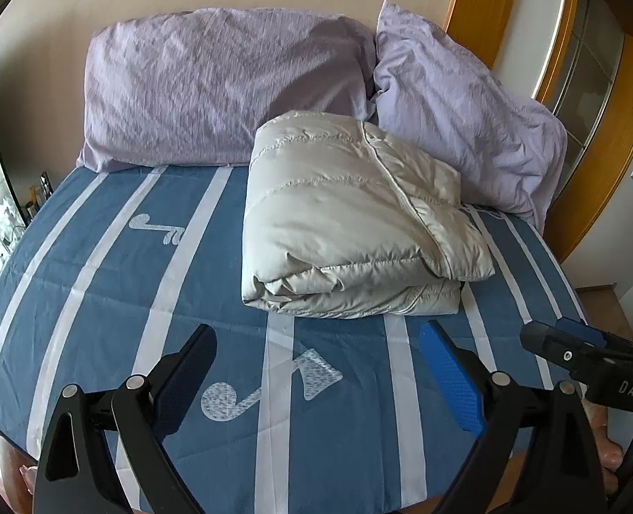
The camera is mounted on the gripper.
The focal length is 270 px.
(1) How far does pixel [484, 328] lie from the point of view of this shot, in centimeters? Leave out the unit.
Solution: 31.7
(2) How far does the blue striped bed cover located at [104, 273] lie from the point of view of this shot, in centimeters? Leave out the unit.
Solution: 26.4
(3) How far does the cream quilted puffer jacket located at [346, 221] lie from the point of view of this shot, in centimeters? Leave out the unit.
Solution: 23.1
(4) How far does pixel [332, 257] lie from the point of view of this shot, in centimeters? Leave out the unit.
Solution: 22.3
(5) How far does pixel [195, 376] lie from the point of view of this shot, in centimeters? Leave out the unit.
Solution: 8.8
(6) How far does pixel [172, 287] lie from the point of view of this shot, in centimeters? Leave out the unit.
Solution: 27.8
